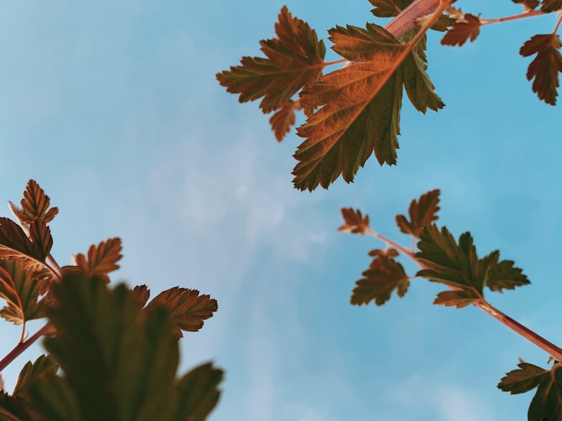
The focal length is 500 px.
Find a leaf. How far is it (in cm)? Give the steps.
Position in the image: (359, 105)
Opposite edges: (303, 190), (399, 42)
Span in the image = √((399 − 303)² + (190 − 42)²) = 176 px
Real span ≈ 6.5 cm
Depth = focal length × real span / span in the image = 500 × 6.5 / 176 = 18.5 cm
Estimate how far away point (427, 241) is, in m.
0.23
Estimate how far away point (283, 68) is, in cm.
23.5
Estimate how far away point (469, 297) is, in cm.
22.4
